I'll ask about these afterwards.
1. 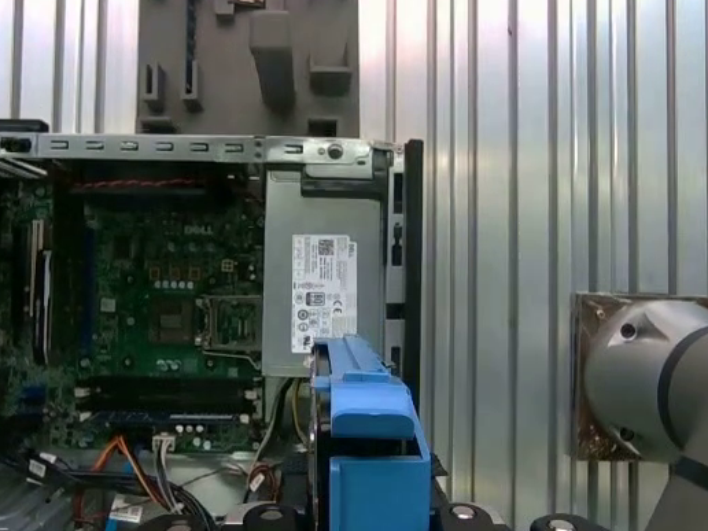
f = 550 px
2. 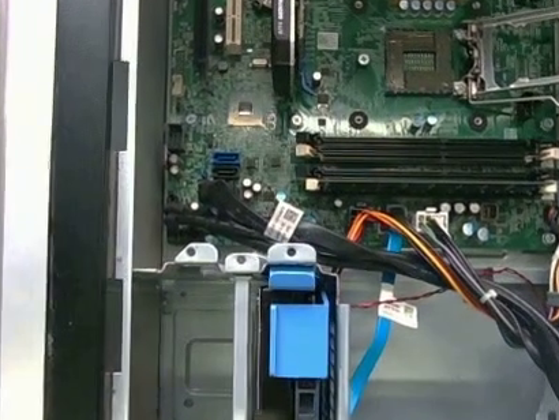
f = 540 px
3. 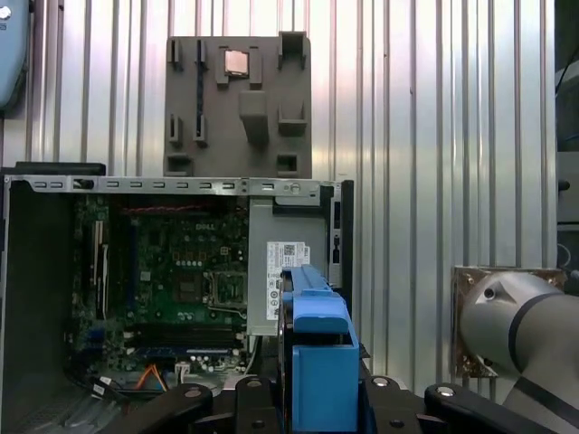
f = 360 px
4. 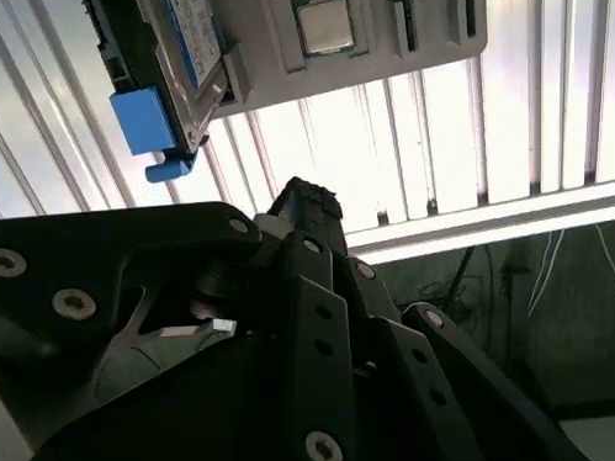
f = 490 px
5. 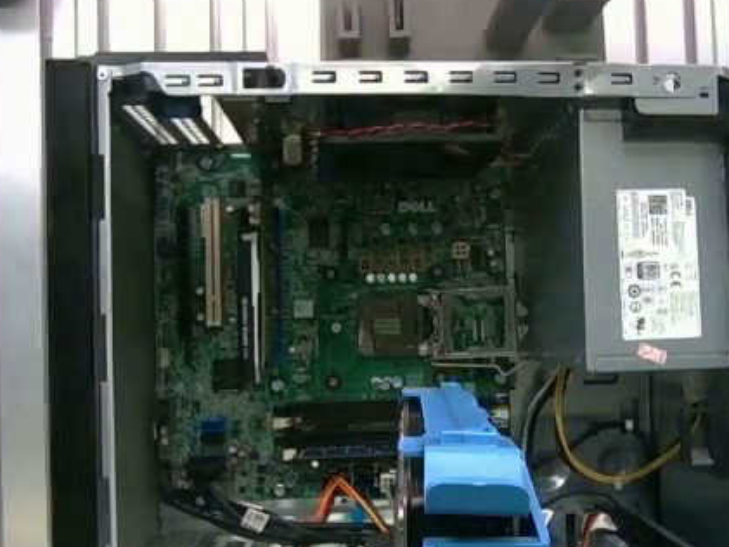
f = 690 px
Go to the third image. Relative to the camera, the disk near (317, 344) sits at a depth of 4.7 in.
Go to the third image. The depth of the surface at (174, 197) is 13.9 in.
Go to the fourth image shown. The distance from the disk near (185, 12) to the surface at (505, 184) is 10.8 in.
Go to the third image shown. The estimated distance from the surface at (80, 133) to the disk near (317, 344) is 20.9 in.
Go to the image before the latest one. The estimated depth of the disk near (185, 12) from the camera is 9.4 in.
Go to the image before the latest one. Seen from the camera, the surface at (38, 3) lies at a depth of 12.6 in.
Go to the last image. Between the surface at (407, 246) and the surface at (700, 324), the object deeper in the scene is the surface at (407, 246).
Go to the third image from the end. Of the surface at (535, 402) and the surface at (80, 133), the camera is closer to the surface at (535, 402).
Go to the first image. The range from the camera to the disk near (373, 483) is 4.5 in.
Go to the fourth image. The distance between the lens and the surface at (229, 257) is 4.2 in.
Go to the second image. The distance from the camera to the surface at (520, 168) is 13.2 in.
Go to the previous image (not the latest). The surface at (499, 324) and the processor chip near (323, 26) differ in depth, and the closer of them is the processor chip near (323, 26).
